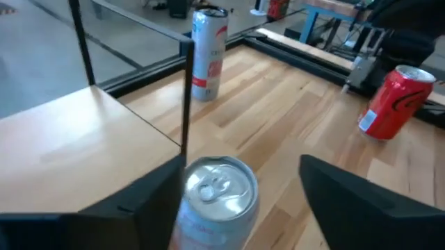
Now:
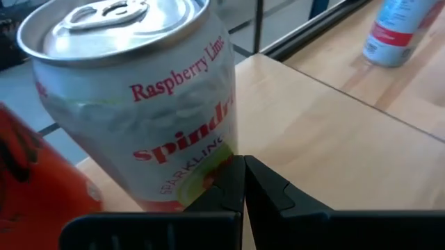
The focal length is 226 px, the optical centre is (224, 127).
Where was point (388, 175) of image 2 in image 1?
[131, 163]
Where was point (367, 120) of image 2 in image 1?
[140, 132]
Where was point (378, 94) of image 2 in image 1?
hidden
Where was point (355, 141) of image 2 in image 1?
[124, 144]
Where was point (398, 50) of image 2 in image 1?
[202, 90]
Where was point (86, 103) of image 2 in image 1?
out of view
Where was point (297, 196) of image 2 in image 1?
on the gripper
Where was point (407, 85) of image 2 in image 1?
[208, 113]
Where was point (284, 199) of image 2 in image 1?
on the gripper
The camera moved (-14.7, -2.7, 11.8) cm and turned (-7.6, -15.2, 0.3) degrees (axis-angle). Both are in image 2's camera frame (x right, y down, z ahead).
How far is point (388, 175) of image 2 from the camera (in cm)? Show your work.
Match in image 1: (131, 163)
Lens distortion: small
Without the rotation = (131, 163) rotated by (7.6, 15.2, -0.3) degrees = (196, 131)
Parallax in x = 196 - 388 = -192 px
Pixels from centre = 196 - 224 = -28 px
Depth = (focal length × move right - pixels from centre × move ahead) / parallax = (226 × (-14.7) - (-28) × 11.8) / (-192) = (-3322.2 - (-330.4)) / (-192) = -2991.8 / (-192) = 15.6 cm
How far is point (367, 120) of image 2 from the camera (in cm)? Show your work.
Match in image 1: (140, 132)
Lens distortion: small
Without the rotation = (140, 132) rotated by (7.6, 15.2, -0.3) degrees = (203, 103)
Parallax in x = 203 - 367 = -164 px
Pixels from centre = 203 - 224 = -21 px
Depth = (focal length × move right - pixels from centre × move ahead) / parallax = (226 × (-14.7) - (-21) × 11.8) / (-164) = (-3322.2 - (-247.8)) / (-164) = -3074.4 / (-164) = 18.7 cm
